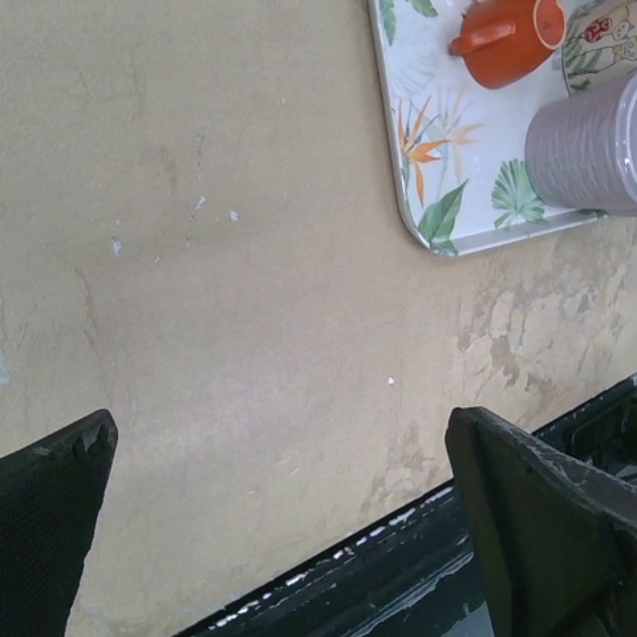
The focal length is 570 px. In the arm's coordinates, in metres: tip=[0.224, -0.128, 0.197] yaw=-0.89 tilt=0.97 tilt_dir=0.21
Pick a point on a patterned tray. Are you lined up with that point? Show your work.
Patterned tray: pixel (473, 209)
Where the gripper would land if lowered vertically: (113, 367)
Error right in the picture ≈ 0.269 m
Error up in the picture ≈ 0.113 m
Picture right, in the arm's axes = (cos(yaw), sin(yaw)) = (cos(-0.89), sin(-0.89)) = (0.629, -0.777)
Picture up, in the arm's axes = (-sin(yaw), cos(yaw)) = (0.777, 0.629)
Move = error right × picture right + error up × picture up = 0.269 × (0.629, -0.777) + 0.113 × (0.777, 0.629) = (0.257, -0.138) m
Target = tip + move = (0.224, -0.128) + (0.257, -0.138) = (0.481, -0.266) m
Distance to move = √(0.257² + (-0.138)²) = 0.292 m
Lined up (within 0.02 m)? 0.292 ≥ 0.02, so no
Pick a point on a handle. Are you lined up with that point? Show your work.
Handle: pixel (489, 33)
Where the gripper would land if lowered vertically: (113, 367)
Error right in the picture ≈ 0.242 m
Error up in the picture ≈ 0.227 m
Picture right, in the arm's axes = (cos(yaw), sin(yaw)) = (cos(-0.89), sin(-0.89)) = (0.629, -0.777)
Picture up, in the arm's axes = (-sin(yaw), cos(yaw)) = (0.777, 0.629)
Move = error right × picture right + error up × picture up = 0.242 × (0.629, -0.777) + 0.227 × (0.777, 0.629) = (0.329, -0.045) m
Target = tip + move = (0.224, -0.128) + (0.329, -0.045) = (0.553, -0.173) m
Distance to move = √(0.329² + (-0.045)²) = 0.332 m
Lined up (within 0.02 m)? 0.332 ≥ 0.02, so no
